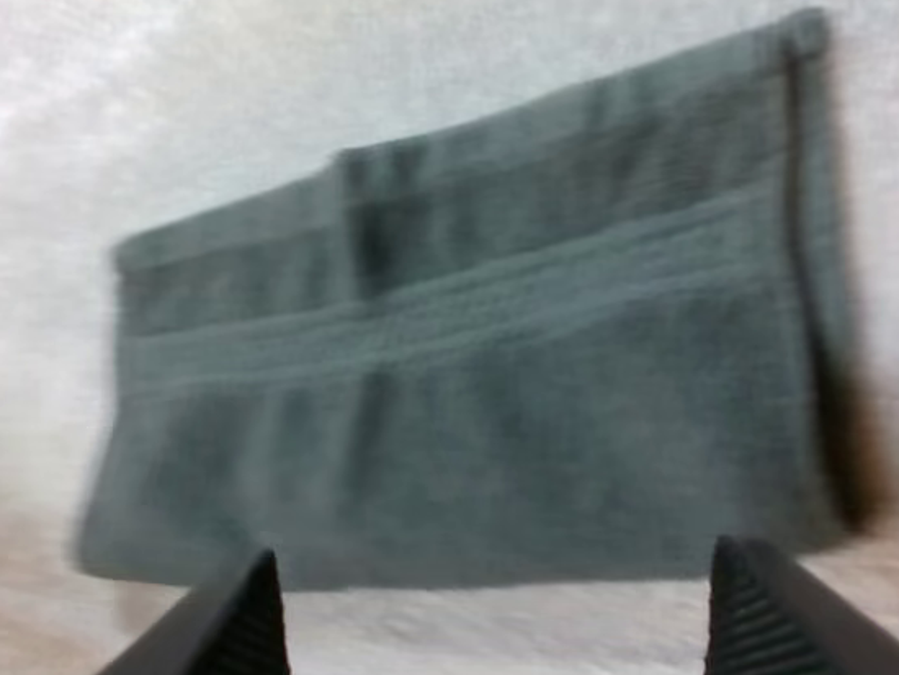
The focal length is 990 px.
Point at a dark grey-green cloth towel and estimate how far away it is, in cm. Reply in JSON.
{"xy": [530, 342], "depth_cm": 29.4}
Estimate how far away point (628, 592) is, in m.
0.267
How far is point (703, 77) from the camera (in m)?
0.268
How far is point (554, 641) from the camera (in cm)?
27.9
